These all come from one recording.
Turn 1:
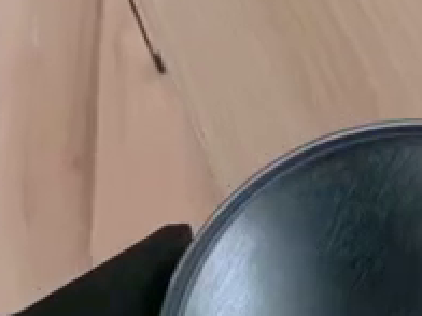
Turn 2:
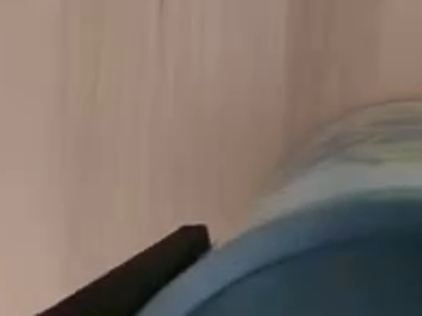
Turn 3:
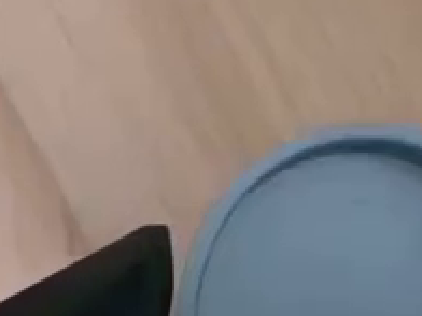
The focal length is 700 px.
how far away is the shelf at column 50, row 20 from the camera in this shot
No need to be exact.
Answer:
About 174 millimetres.
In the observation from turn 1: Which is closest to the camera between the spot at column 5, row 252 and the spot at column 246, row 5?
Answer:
The nearer one is the spot at column 246, row 5.
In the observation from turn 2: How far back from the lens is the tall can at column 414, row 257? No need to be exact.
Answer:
That's 62 millimetres.
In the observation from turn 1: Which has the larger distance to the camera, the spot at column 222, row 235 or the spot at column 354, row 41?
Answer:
the spot at column 354, row 41
